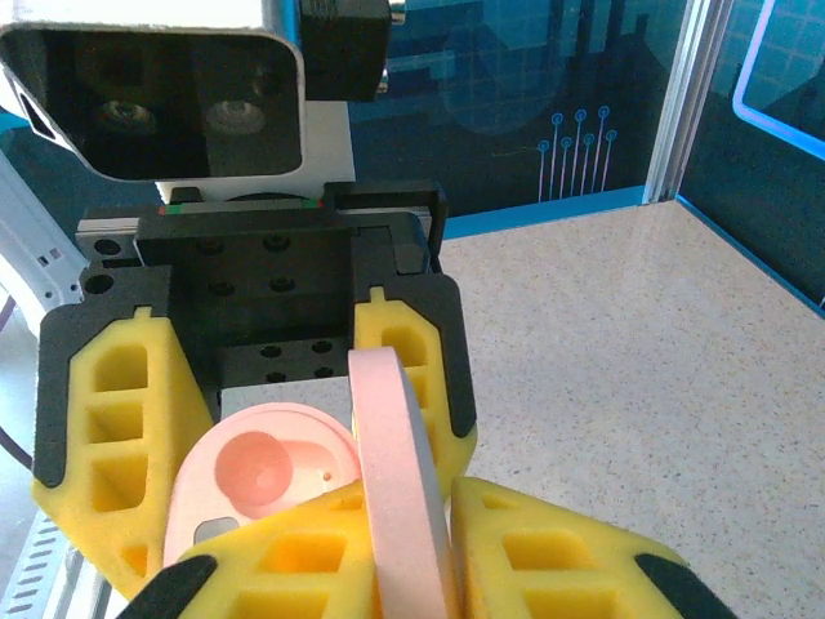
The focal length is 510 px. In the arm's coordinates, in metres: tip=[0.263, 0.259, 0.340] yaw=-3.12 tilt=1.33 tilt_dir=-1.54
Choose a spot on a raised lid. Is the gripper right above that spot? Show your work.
Raised lid: at (401, 477)
Spot straight below the gripper: (421, 502)
Gap right in the picture ≈ -0.001 m
Gap up in the picture ≈ -0.011 m, ignoring height (the point only appears above the landing spot because of the viewpoint)
Picture right, in the arm's axes = (cos(yaw), sin(yaw)) = (cos(-3.12), sin(-3.12)) = (-1.000, -0.022)
Picture up, in the arm's axes = (-sin(yaw), cos(yaw)) = (0.022, -1.000)
Move = gap right × picture right + gap up × picture up = -0.001 × (-1.000, -0.022) + (-0.011) × (0.022, -1.000) = (0.001, 0.011) m
New position = tip + move = (0.263, 0.259) + (0.001, 0.011) = (0.264, 0.270) m
Distance to move = √(0.001² + 0.011²) = 0.011 m
Lined up (within 0.02 m)? 0.011 < 0.02, so yes
